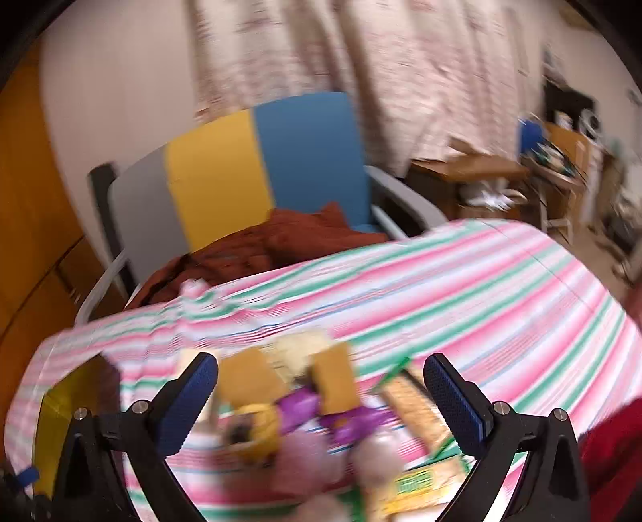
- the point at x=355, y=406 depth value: 19.2 centimeters.
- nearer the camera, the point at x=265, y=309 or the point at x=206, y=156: The point at x=265, y=309.
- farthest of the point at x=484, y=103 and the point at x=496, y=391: The point at x=484, y=103.
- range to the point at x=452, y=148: 85.3 centimeters.
